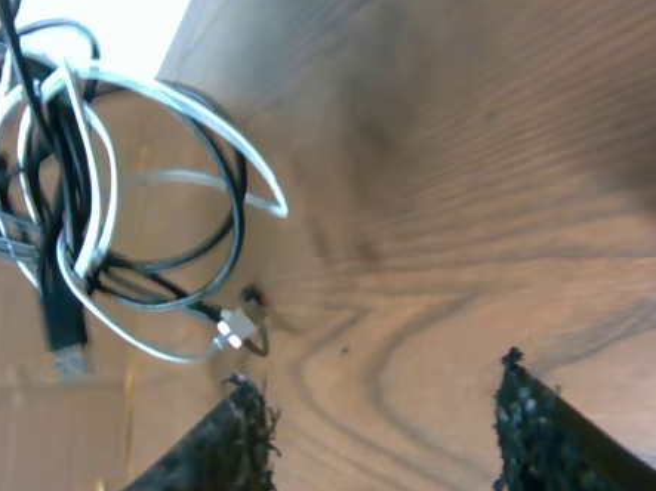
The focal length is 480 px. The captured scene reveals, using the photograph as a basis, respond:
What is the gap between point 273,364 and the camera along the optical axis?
382mm

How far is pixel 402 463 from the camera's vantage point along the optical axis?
23.8 centimetres

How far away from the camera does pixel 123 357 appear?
94.2cm

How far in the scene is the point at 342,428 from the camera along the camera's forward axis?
0.947 feet

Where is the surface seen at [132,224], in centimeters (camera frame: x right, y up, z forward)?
(-38.4, 4.3, 98.5)

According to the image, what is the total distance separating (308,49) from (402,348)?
24.2 centimetres

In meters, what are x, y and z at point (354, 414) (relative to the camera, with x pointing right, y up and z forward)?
(0.016, -0.098, 0.278)

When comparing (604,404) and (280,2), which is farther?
(280,2)

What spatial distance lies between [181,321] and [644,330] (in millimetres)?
583

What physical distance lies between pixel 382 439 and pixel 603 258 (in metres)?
0.15

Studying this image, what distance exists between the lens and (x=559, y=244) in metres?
0.17

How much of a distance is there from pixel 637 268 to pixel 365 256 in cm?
15.6

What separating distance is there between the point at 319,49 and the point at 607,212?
0.26 m

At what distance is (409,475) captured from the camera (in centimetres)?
23.3

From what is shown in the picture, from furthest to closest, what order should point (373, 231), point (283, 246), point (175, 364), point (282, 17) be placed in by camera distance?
1. point (175, 364)
2. point (282, 17)
3. point (283, 246)
4. point (373, 231)

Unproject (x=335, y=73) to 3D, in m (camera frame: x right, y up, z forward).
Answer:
(0.006, 0.117, 0.325)

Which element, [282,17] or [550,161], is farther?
[282,17]

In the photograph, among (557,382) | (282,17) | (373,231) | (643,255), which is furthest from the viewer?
(282,17)

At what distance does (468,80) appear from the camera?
0.21 m

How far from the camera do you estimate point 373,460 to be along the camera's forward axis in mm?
260

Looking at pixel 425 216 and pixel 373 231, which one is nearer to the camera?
pixel 425 216

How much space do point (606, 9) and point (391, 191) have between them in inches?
5.16

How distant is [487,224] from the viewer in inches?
7.80
